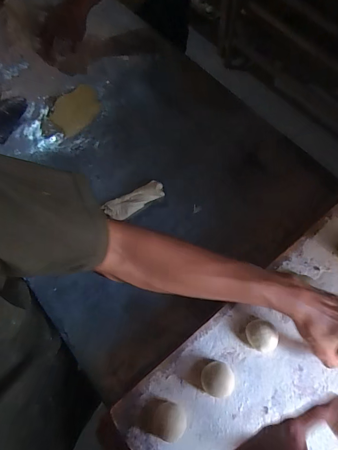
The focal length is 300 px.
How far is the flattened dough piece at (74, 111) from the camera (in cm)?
75.2
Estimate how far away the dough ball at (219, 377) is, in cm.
41.3
